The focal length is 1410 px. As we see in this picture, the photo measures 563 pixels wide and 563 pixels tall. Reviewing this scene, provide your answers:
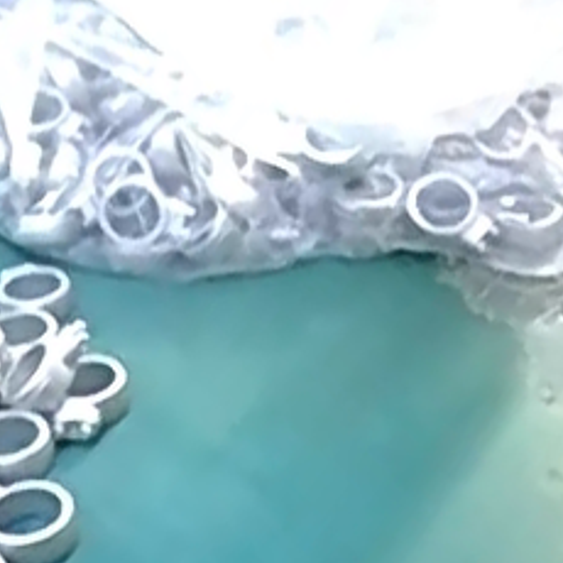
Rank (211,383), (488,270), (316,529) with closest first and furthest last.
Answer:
(316,529) → (211,383) → (488,270)

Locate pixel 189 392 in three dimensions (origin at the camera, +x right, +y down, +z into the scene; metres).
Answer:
(-0.028, 0.034, 0.437)

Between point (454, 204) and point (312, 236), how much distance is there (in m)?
0.051

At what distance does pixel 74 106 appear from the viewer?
53.0cm

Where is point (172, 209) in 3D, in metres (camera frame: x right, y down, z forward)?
(-0.038, -0.025, 0.495)

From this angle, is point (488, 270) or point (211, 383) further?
point (488, 270)

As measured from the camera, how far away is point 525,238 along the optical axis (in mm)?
491

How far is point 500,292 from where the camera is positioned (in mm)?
475

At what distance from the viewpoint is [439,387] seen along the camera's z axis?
0.430m

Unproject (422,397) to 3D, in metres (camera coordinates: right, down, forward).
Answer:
(0.042, 0.035, 0.427)

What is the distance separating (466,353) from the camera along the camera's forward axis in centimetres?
44.3

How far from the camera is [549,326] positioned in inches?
17.75

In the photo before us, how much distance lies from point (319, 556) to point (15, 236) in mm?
188

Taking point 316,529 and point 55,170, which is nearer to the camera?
point 316,529

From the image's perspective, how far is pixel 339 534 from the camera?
0.387m

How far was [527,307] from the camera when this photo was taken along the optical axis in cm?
46.4

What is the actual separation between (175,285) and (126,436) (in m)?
0.088

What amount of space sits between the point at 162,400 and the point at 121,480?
39 mm

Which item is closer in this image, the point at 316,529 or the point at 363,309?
the point at 316,529

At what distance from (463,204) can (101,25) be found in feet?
0.469

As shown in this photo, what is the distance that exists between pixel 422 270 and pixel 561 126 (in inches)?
3.50

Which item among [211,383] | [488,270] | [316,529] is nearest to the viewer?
[316,529]

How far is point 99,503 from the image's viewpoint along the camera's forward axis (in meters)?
0.391
